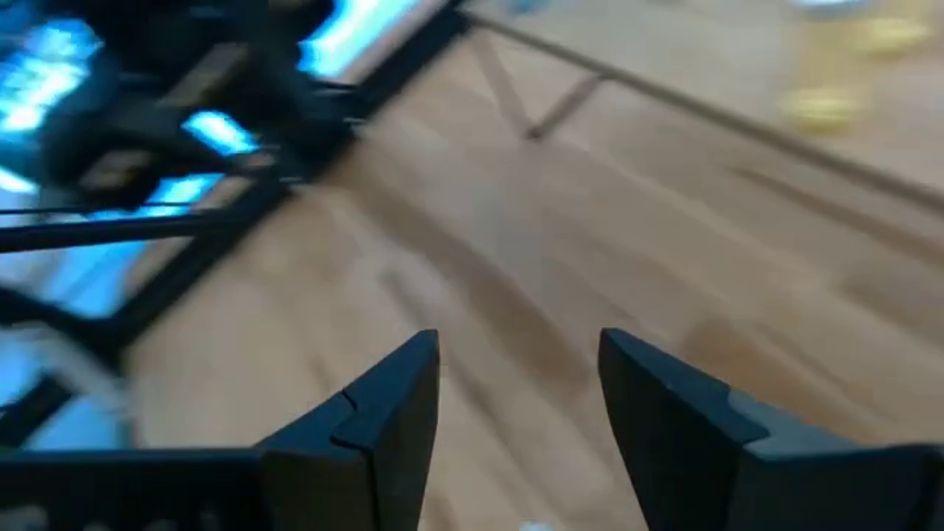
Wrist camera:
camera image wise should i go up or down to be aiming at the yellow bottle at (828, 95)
Up.

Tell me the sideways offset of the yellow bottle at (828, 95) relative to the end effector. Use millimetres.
Right by 133 millimetres.

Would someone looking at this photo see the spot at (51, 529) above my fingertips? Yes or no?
No.

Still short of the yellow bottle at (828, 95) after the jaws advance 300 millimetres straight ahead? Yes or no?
No.

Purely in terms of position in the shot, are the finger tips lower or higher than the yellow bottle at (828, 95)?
Lower.

